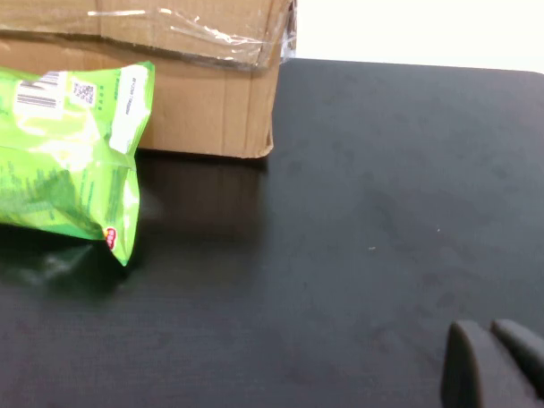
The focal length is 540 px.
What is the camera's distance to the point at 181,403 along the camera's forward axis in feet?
0.959

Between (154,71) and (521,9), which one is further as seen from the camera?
(521,9)

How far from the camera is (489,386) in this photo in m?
0.091

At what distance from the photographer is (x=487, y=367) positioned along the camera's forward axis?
97 mm

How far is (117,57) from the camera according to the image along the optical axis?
1.382ft

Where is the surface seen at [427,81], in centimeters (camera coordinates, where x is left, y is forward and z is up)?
(-18.6, 65.8, 14.6)

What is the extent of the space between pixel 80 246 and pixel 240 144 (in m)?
0.170

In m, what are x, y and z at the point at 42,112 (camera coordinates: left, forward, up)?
(0.149, 0.357, 0.060)

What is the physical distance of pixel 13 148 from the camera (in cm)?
34.6

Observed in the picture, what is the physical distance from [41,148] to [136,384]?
161mm

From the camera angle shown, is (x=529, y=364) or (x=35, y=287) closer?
(x=529, y=364)

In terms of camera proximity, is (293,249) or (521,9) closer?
(293,249)

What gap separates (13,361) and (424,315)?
0.829 feet

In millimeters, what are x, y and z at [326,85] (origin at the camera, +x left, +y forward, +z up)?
(-61, 613, 133)

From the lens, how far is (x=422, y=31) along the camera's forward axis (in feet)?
2.537

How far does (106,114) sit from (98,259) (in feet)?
0.325

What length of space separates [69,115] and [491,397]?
13.14 inches

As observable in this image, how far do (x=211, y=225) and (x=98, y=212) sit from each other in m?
0.083

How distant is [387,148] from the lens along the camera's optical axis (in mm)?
527

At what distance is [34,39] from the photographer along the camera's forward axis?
1.335ft

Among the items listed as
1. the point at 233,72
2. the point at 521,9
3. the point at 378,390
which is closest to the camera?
the point at 378,390

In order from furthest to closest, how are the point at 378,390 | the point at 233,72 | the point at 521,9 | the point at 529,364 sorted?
1. the point at 521,9
2. the point at 233,72
3. the point at 378,390
4. the point at 529,364

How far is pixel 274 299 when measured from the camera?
1.171 ft
